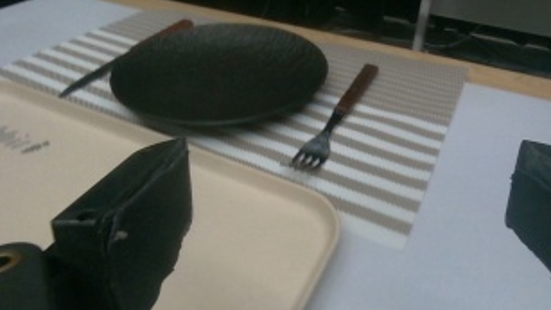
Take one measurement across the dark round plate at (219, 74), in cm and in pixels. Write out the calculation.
Physical size ≈ 20.2 cm
Edges: (112, 74), (325, 74)
Apparent size = 325 − 112 = 213 px
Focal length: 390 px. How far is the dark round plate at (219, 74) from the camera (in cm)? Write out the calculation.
Distance from the camera = focal length × physical size / apparent size = 390 × 20.2 / 213 = 37.0 cm
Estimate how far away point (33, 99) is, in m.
0.36
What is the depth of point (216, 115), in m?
0.33
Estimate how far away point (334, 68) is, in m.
0.43
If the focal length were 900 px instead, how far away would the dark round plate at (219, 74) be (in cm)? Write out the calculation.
Distance from the camera = focal length × physical size / apparent size = 900 × 20.2 / 213 = 85.4 cm
